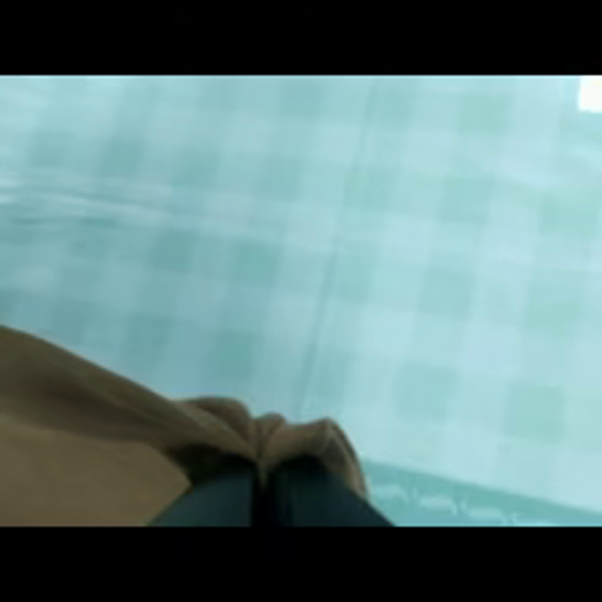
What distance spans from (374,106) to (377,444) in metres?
0.30

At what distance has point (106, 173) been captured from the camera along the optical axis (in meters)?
0.58

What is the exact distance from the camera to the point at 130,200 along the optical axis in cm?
56.8

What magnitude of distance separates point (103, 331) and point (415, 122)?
1.076 feet

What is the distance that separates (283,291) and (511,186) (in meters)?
0.20

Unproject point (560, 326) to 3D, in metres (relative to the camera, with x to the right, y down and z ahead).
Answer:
(0.227, -0.006, 0.470)

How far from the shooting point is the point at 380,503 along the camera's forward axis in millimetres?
465

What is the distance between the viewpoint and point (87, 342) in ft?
1.78

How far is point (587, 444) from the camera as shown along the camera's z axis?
44.7cm

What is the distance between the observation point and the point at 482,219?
1.646ft

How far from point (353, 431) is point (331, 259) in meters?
0.14

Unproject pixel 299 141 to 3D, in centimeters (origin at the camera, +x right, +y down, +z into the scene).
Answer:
(3.4, -17.4, 55.3)

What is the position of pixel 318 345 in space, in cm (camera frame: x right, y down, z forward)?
(4.7, 0.9, 50.3)

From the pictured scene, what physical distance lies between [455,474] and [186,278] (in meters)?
0.27

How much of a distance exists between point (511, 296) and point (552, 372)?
6.5cm

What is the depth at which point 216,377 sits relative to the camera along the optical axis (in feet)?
1.69

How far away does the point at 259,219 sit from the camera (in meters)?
0.54

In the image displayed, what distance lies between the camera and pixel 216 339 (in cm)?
52.1
